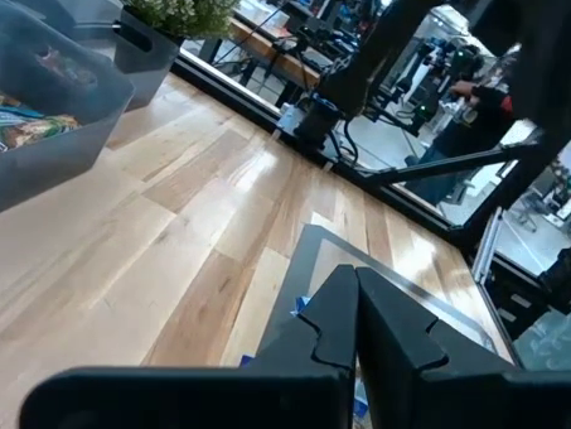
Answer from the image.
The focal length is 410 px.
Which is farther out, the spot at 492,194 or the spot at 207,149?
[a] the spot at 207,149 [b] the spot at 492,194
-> b
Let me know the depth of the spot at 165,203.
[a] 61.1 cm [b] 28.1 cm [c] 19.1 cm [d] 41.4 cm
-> d
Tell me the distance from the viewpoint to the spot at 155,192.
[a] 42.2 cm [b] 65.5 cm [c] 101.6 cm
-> a
